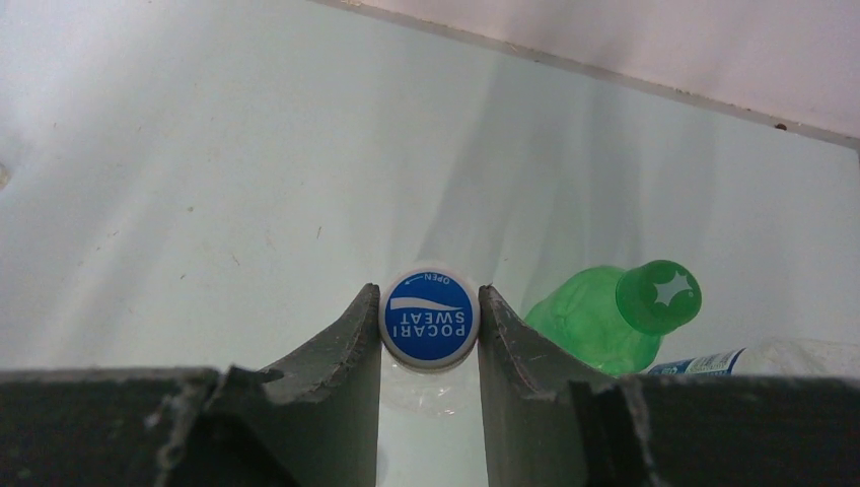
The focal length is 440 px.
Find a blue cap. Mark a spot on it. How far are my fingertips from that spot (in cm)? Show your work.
Where the fingertips would meet: at (431, 296), depth ≈ 14.9 cm
Blue cap: at (428, 306), depth ≈ 11.8 cm
Ahead = object depth − fingertip depth = 11.8 − 14.9 = -3.1 cm
Right of the fingertips ≈ -0.1 cm
Down from the fingertips ≈ -0.1 cm
Total distance = √(ahead² + right² + down²) = √((-3.1)² + (-0.1)² + (-0.1)²) = 3.1 cm
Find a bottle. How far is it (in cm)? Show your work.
Position in the image: (607, 315)
Edges: (581, 272), (659, 345)
Apparent size = √((659 − 581)² + (345 − 272)²) = 107 px
Physical size ≈ 5.3 cm
Distance from the camera = focal length × physical size ÷ apparent size = 440 × 5.3 ÷ 107 = 21.8 cm
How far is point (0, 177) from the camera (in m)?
0.34
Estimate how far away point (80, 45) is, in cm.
39.6
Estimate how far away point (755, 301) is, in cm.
36.4
